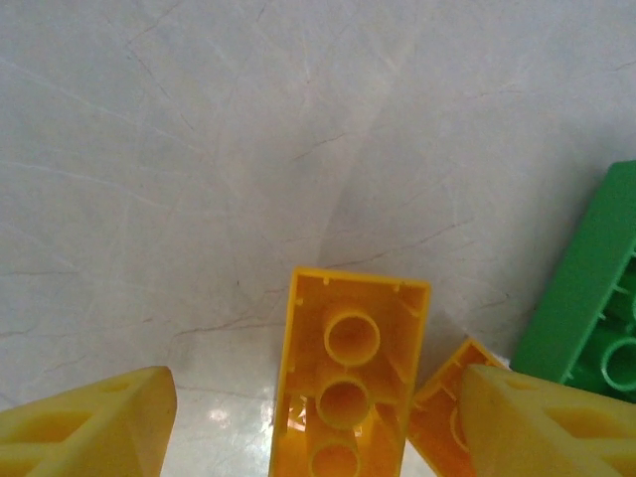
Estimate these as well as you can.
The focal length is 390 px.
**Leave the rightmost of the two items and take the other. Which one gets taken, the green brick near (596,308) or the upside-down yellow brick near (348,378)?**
The upside-down yellow brick.

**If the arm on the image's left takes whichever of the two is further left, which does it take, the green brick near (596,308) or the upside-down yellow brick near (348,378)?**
The upside-down yellow brick.

